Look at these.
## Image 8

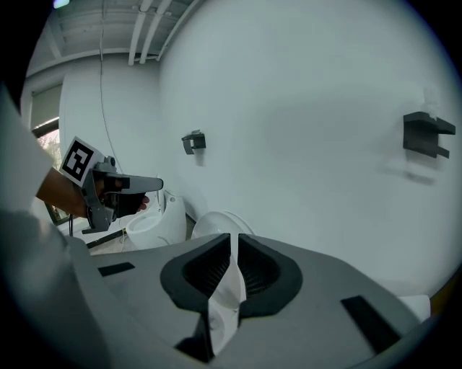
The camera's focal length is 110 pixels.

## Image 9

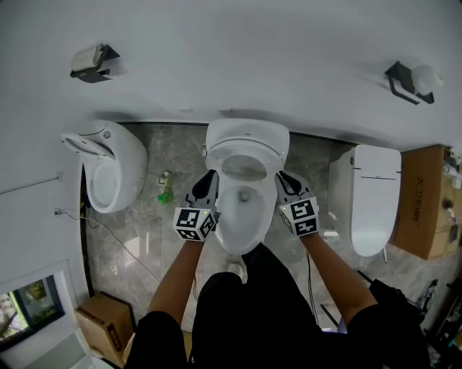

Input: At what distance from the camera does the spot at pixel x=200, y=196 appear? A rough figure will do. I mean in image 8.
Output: about 39 inches
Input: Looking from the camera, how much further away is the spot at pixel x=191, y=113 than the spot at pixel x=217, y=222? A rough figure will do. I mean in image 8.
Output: about 17 inches
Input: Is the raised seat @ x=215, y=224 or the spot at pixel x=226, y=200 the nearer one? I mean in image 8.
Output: the raised seat @ x=215, y=224
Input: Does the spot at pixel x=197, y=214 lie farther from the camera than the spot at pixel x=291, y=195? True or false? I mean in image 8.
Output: true
